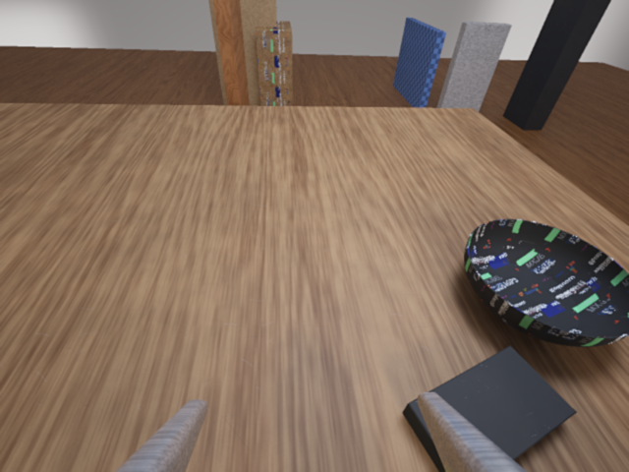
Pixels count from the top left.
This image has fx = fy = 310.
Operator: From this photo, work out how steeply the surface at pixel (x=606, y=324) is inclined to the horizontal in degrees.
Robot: 50 degrees
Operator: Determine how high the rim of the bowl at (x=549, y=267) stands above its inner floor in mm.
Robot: 42 mm
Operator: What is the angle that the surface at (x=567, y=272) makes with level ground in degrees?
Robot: 45 degrees
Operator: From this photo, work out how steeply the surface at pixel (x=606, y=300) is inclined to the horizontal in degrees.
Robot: 54 degrees
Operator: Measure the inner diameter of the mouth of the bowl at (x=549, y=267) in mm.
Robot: 144 mm
